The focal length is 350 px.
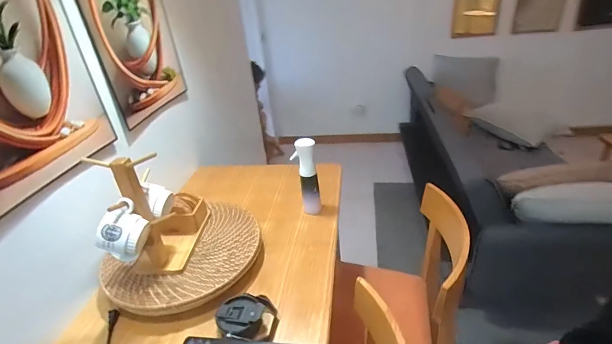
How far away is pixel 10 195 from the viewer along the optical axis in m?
0.64

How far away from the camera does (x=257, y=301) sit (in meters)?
0.75

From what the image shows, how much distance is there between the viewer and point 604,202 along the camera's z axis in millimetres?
1140

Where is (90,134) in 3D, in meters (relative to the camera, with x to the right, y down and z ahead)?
(-0.516, -0.089, 0.830)

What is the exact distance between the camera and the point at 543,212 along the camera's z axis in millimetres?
1247

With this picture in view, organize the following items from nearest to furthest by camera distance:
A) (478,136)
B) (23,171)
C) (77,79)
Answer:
1. (23,171)
2. (77,79)
3. (478,136)

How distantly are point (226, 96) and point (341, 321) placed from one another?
1.17 meters

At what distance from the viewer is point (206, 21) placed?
4.669 feet

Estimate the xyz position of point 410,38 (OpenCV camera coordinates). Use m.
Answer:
(0.777, -0.996, 2.583)

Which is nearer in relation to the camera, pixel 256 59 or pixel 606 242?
pixel 606 242

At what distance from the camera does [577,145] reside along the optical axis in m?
2.02

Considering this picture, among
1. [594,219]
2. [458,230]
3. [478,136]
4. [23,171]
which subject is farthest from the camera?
[478,136]

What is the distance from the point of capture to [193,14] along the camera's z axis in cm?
133.8

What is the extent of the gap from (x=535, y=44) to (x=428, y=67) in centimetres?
69.1

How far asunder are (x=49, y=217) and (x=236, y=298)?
418 millimetres

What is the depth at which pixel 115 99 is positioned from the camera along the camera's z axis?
911 mm

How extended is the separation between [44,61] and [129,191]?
31.7cm

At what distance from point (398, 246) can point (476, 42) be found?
155.7cm

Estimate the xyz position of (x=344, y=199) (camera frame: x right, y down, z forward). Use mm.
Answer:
(237, 170, 2104)

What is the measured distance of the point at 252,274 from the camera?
2.861 feet

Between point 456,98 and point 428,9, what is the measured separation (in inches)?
27.47

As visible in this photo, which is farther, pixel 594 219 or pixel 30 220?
pixel 594 219

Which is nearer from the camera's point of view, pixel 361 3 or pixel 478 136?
pixel 478 136
